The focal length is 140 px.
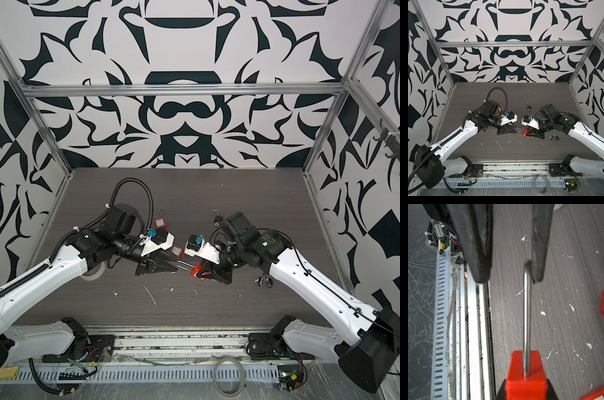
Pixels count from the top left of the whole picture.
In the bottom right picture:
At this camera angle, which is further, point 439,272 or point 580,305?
point 439,272

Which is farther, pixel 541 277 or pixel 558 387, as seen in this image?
pixel 558 387

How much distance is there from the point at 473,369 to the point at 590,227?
399 millimetres

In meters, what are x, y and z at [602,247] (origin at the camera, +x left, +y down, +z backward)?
(-0.217, -0.116, -0.297)

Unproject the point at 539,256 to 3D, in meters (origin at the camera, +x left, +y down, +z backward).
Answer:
(-0.016, -0.020, -0.066)

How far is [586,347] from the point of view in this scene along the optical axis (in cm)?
25.2

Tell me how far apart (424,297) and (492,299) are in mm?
184

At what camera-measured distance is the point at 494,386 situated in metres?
0.296

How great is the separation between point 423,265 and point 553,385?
0.431 meters

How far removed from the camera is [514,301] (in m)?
0.326

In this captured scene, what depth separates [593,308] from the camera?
0.267 meters

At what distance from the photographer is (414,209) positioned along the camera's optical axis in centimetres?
52.3

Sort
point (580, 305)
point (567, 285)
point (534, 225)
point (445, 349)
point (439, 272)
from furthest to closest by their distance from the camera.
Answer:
point (439, 272), point (445, 349), point (567, 285), point (580, 305), point (534, 225)

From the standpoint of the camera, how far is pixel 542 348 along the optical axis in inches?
10.91

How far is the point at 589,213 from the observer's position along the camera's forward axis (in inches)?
12.97

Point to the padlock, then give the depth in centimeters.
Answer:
(525,387), 6.9 centimeters

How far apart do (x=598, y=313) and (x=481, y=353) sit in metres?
0.255

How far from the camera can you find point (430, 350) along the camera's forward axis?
0.350 metres
